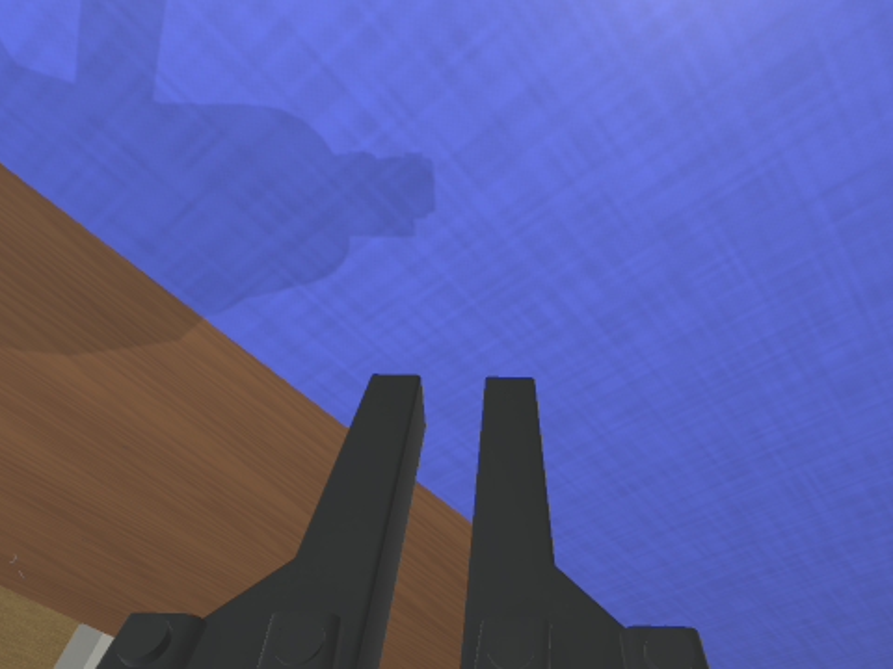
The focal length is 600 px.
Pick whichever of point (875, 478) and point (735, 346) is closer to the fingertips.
point (735, 346)

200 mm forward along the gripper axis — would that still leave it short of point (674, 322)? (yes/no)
No

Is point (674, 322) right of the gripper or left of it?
right

